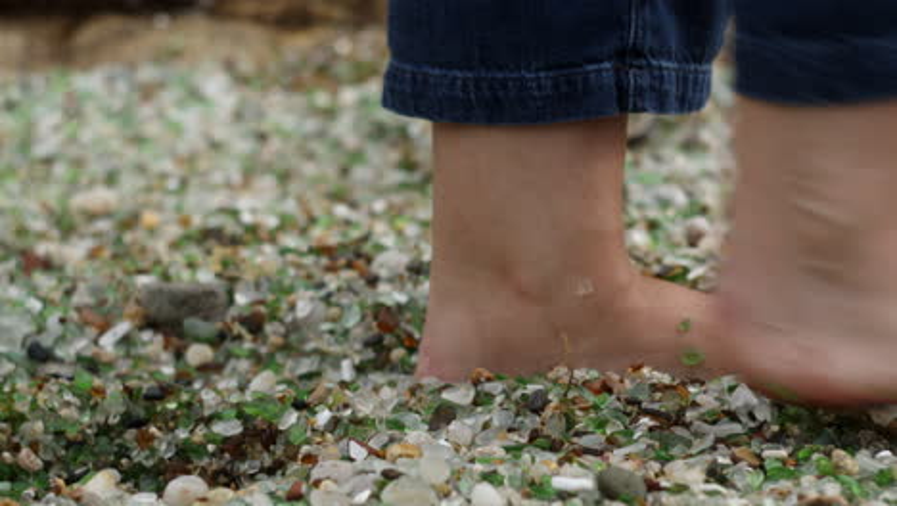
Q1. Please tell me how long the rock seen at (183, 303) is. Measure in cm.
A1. about 4.8 centimeters

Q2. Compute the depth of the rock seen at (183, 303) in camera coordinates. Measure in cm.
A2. about 95.5 centimeters

